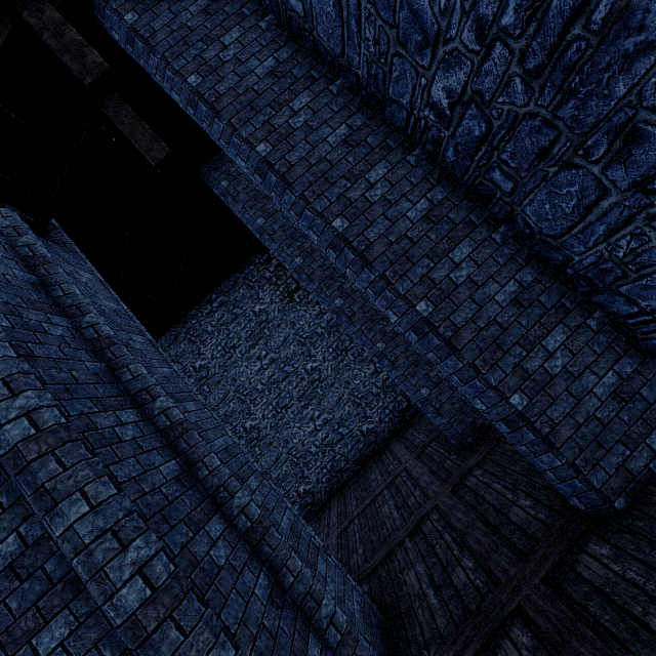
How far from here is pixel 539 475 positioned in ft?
16.3

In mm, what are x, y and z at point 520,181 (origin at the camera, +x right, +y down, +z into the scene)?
(2067, -1571, 3527)

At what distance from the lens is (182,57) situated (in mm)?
4688

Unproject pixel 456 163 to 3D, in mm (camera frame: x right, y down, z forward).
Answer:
(1584, -2026, 4039)

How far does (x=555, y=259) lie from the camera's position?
3.91m

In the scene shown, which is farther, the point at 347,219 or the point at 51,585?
the point at 347,219

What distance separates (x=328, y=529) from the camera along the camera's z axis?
1023 cm

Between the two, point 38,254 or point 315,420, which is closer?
point 38,254

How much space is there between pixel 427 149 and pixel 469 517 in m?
5.62

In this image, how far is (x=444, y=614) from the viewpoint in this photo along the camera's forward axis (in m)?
4.23

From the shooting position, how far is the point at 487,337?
390 centimetres

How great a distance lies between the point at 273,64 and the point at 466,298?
4219 millimetres

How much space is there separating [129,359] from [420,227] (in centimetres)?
407

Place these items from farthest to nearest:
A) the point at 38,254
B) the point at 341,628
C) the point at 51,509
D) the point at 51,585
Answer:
the point at 38,254, the point at 341,628, the point at 51,585, the point at 51,509

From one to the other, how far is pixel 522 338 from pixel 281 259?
20.4 ft

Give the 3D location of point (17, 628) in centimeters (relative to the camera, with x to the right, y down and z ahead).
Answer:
(-246, 239, 260)

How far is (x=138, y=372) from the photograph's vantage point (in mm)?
4129

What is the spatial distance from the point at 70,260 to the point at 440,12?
6170 mm

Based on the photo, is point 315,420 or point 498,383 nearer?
point 498,383

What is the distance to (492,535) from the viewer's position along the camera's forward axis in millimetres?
4707

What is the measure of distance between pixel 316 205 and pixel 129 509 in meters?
3.73

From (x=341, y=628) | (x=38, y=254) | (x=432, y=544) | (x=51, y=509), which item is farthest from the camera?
(x=432, y=544)

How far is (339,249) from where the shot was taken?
424 cm
